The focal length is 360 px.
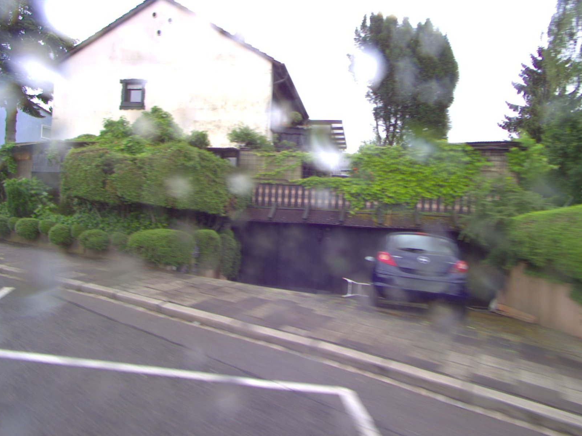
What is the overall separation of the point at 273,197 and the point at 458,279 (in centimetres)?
674

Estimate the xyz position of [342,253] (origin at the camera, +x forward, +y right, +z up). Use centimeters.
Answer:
(1103, 160, -106)

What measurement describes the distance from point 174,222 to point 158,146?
87.5 inches

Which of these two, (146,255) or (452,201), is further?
(452,201)

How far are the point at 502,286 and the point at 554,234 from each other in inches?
159

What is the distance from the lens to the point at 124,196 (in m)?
8.30

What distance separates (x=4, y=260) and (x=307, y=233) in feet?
24.2

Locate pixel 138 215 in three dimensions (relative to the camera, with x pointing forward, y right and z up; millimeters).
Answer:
(9059, -3789, 58)

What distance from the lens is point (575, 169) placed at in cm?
1233

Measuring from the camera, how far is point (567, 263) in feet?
17.9

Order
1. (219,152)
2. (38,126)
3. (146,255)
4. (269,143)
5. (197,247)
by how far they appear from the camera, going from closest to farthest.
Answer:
(146,255) < (197,247) < (219,152) < (269,143) < (38,126)

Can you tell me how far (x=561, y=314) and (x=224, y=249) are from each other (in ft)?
26.2

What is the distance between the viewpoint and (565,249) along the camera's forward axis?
217 inches

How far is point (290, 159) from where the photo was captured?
451 inches

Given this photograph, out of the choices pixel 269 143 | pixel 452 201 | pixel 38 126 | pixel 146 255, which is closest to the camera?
pixel 146 255

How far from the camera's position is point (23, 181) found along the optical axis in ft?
32.0

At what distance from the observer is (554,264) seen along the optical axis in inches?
242

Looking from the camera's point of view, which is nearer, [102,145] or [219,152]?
[102,145]

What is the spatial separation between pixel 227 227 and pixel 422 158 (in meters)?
6.43

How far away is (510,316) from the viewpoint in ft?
28.7

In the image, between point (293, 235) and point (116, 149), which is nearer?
point (116, 149)

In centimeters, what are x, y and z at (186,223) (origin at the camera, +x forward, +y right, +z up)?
(969, -279, -16)

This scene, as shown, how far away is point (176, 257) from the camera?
310 inches
